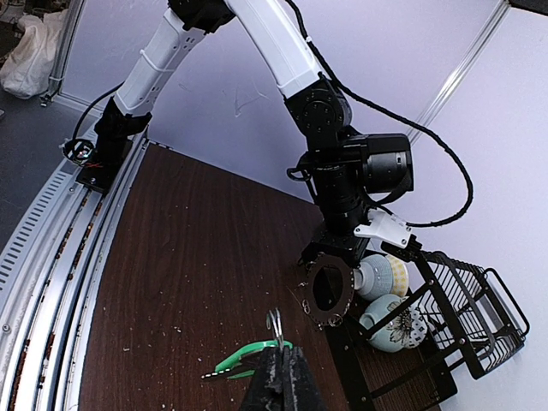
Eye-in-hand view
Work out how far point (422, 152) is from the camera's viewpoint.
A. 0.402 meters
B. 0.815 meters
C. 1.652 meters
B

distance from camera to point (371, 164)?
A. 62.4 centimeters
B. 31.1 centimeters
B

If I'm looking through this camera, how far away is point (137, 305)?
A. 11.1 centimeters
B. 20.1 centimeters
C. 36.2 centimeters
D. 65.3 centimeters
C

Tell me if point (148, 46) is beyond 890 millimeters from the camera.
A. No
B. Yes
A

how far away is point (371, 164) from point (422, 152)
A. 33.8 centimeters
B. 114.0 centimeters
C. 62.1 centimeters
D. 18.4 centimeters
C

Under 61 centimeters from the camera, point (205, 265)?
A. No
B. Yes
B

